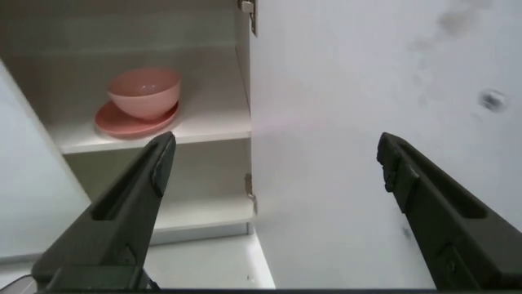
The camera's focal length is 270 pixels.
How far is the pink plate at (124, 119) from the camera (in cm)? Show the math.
Physical span ≈ 14.8 cm
Edges: (95, 119), (171, 121)
Span in pixels = √((171 − 95)² + (121 − 119)²) = 76 px
Depth = focal length × physical span ÷ span in pixels = 270 × 14.8 ÷ 76 = 52.6 cm
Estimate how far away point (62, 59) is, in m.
0.734
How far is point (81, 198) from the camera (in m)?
0.530
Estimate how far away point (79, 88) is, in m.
0.625
